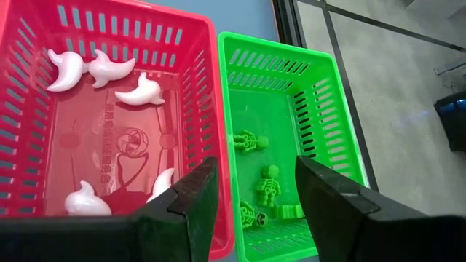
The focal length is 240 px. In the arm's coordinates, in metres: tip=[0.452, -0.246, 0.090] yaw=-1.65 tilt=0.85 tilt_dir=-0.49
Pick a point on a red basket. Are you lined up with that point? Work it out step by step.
Red basket: pixel (76, 137)
Where the gripper would land if it went straight down: (229, 182)
Offset right in the picture: about -0.088 m
Offset up in the picture: about 0.032 m
Picture right, in the arm's axes = (cos(yaw), sin(yaw)) = (cos(-1.65), sin(-1.65)) = (-0.079, -0.997)
Picture up, in the arm's axes = (-sin(yaw), cos(yaw)) = (0.997, -0.079)
Move = offset right * picture right + offset up * picture up = -0.088 * (-0.079, -0.997) + 0.032 * (0.997, -0.079) = (0.039, 0.085) m
Target = tip + move = (0.452, -0.246) + (0.039, 0.085) = (0.491, -0.161) m
Length of the move = sqrt(0.039^2 + 0.085^2) = 0.094 m
Lined up (within 0.02 m)? 0.094 >= 0.02, so no
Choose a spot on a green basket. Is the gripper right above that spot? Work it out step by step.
Green basket: pixel (285, 105)
Where the gripper would land if it went straight down: (229, 182)
Offset right in the picture: about 0.081 m
Offset up in the picture: about 0.091 m
Picture right, in the arm's axes = (cos(yaw), sin(yaw)) = (cos(-1.65), sin(-1.65)) = (-0.079, -0.997)
Picture up, in the arm's axes = (-sin(yaw), cos(yaw)) = (0.997, -0.079)
Move = offset right * picture right + offset up * picture up = 0.081 * (-0.079, -0.997) + 0.091 * (0.997, -0.079) = (0.084, -0.088) m
Target = tip + move = (0.452, -0.246) + (0.084, -0.088) = (0.536, -0.334) m
Length of the move = sqrt(0.084^2 + (-0.088)^2) = 0.122 m
Lined up (within 0.02 m)? 0.122 >= 0.02, so no
